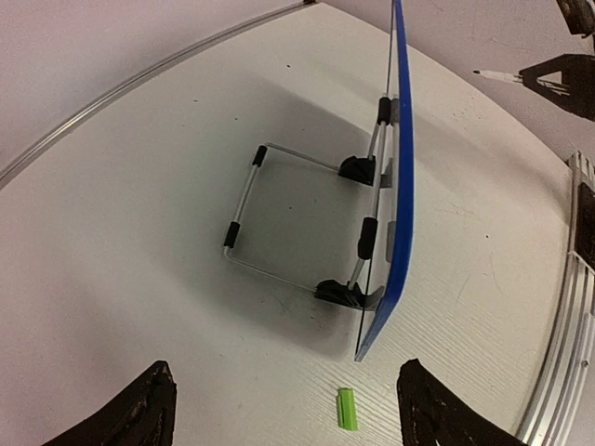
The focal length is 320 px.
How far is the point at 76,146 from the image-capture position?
360 mm

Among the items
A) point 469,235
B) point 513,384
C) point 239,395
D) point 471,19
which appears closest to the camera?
point 239,395

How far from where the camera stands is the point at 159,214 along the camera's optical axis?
12.92 inches

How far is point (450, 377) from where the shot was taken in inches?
10.94

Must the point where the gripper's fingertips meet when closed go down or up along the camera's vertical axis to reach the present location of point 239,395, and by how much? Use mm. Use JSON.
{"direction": "down", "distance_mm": 108}

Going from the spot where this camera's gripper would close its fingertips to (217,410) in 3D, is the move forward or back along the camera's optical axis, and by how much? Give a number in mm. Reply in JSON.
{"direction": "forward", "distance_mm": 148}

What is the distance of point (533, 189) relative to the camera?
0.438 meters

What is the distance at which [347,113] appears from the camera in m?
0.445

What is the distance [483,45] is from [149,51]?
66.9 centimetres

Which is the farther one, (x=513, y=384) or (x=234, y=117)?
(x=234, y=117)

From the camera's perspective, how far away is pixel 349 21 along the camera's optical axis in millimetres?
614

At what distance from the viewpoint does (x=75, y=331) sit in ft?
0.830

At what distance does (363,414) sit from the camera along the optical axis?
0.254m

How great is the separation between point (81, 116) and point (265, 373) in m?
0.442

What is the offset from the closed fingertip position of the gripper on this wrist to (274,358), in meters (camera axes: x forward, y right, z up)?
(0.179, -0.014, -0.078)

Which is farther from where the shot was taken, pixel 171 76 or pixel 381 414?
pixel 171 76

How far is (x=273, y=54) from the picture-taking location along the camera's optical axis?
0.501 meters

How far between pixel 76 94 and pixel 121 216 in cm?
25.4

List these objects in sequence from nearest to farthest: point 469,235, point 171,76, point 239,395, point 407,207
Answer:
point 407,207
point 239,395
point 469,235
point 171,76

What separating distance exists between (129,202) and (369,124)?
0.340 metres

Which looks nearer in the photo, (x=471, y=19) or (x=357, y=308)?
(x=357, y=308)

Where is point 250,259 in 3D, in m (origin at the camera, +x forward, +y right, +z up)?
(0.318, -0.040, -0.043)

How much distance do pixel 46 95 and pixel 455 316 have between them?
62.1 cm

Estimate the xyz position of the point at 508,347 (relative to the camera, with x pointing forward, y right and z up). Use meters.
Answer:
(0.300, 0.266, -0.158)

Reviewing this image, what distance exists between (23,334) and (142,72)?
1.445 feet

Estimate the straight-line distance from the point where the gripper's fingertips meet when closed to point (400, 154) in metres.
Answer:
0.089

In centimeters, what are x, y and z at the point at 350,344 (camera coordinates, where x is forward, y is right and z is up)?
(28.8, 5.9, -12.3)
